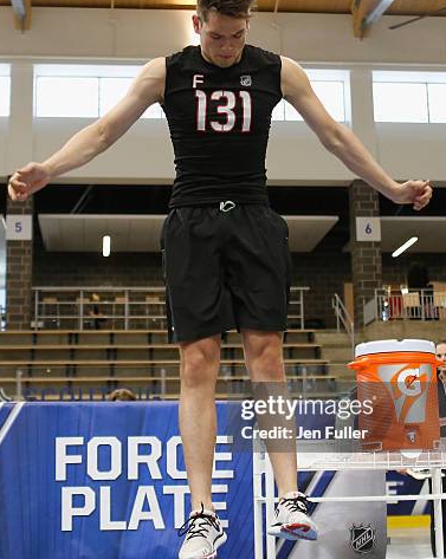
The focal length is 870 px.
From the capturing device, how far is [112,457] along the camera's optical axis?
4246mm

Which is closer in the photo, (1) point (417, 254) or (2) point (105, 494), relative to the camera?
(2) point (105, 494)

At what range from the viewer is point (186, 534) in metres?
2.57

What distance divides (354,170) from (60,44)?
15357 millimetres

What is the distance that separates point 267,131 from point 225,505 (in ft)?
7.27

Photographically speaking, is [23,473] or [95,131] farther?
[23,473]

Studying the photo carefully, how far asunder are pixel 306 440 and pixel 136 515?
44.2 inches

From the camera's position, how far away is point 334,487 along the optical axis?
14.3 feet

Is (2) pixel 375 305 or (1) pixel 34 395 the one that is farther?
(2) pixel 375 305

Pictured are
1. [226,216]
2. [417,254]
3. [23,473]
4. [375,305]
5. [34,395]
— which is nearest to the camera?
[226,216]

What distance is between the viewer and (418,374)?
3.61 meters

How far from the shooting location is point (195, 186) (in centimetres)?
269

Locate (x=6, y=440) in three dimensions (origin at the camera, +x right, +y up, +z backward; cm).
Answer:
(-104, -77, -417)

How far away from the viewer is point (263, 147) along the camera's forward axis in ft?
8.92

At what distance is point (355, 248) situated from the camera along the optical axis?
17.5 metres

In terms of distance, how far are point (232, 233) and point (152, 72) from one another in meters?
0.56

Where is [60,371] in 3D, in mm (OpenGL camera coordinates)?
(-2795, -1592, -14990)

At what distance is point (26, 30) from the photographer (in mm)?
17188

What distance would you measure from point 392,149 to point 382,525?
13.8 meters

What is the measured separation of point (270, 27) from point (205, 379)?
51.8 ft

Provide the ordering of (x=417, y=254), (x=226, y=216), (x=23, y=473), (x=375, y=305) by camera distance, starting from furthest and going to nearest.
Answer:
(x=417, y=254) > (x=375, y=305) > (x=23, y=473) > (x=226, y=216)

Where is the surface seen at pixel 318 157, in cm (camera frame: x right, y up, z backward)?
(191, 242, -1729)

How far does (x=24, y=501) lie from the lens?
415 cm
